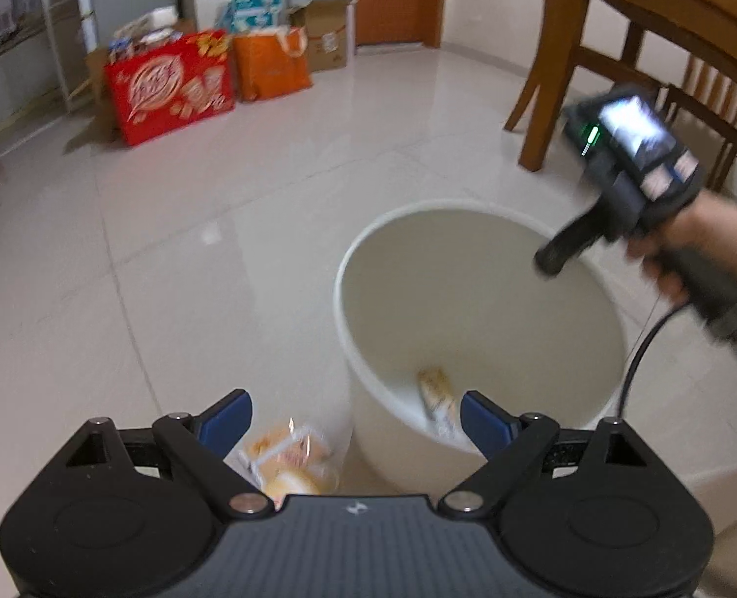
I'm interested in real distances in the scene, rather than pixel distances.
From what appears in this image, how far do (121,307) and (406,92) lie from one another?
1220 millimetres

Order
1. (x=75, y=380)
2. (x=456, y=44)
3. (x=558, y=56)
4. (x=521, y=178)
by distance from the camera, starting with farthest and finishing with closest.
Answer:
1. (x=456, y=44)
2. (x=521, y=178)
3. (x=558, y=56)
4. (x=75, y=380)

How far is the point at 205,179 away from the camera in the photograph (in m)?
0.778

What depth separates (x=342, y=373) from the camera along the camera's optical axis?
1.543 ft

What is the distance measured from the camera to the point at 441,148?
90.2 cm

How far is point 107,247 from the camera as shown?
0.619 metres

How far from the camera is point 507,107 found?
1208mm

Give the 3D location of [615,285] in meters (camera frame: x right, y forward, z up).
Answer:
(0.489, 0.592, 0.030)

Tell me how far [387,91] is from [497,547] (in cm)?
144.6

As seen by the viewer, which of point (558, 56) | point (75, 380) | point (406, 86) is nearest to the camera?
point (75, 380)

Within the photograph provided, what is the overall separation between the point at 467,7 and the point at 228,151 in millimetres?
1879

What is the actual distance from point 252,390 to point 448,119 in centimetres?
101.5

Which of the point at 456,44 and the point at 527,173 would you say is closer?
the point at 527,173

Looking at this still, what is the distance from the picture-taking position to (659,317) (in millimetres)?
539

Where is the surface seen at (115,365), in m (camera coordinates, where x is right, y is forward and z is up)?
(-0.390, 0.451, -0.101)

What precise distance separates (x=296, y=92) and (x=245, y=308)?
105.3 cm

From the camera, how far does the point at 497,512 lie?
57 mm

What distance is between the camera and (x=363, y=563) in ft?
0.143

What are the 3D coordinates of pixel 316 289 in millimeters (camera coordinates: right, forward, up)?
(-81, 561, 14)

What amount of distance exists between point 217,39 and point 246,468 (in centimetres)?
119.5

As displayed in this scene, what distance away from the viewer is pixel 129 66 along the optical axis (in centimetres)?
74.5

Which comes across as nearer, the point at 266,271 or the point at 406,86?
the point at 266,271

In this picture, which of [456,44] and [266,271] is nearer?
[266,271]
